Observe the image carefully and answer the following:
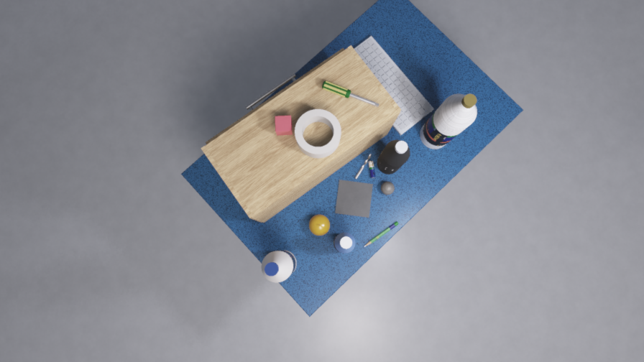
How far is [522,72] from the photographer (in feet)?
6.861

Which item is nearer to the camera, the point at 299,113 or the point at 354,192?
the point at 299,113

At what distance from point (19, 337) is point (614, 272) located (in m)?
2.714

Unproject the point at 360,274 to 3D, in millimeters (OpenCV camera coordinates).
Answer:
(176, 426, 1943)

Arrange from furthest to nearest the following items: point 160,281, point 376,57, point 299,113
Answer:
1. point 160,281
2. point 376,57
3. point 299,113

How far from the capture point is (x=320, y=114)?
1.015 m

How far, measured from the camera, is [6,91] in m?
2.070

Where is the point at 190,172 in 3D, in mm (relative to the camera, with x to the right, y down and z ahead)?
(-390, -27, 1263)

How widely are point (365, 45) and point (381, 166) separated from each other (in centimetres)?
38.8

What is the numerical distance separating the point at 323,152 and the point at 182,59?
1.400 metres

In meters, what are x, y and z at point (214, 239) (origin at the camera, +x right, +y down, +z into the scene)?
(-0.498, 0.271, 1.965)

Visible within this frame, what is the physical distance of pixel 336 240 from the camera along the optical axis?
43.76 inches

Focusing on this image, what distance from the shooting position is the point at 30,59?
2.095m

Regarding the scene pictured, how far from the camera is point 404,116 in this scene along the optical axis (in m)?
1.273

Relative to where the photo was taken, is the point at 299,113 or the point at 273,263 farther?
the point at 299,113

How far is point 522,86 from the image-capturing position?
208.1 centimetres

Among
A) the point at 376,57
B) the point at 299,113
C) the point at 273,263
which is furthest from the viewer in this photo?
the point at 376,57

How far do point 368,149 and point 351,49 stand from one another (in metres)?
0.310

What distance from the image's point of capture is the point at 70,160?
6.624ft

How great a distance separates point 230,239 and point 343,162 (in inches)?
37.77

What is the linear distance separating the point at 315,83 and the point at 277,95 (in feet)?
0.330

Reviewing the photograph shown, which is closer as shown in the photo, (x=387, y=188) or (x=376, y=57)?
(x=387, y=188)

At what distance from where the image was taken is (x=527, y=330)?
190.8 cm
